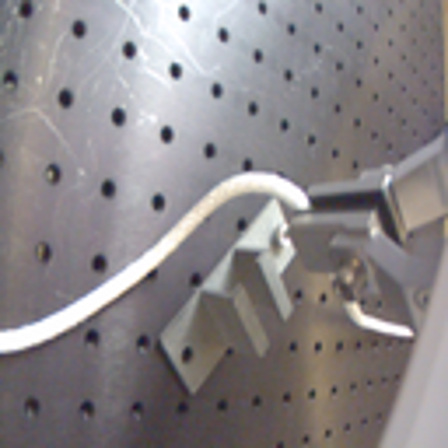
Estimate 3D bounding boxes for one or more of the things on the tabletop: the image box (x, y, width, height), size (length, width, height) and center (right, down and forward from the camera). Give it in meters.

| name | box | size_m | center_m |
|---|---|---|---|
| gray metal bracket | [161, 200, 133, 192] | [0.086, 0.030, 0.030] | [0.012, 0.027, 0.178] |

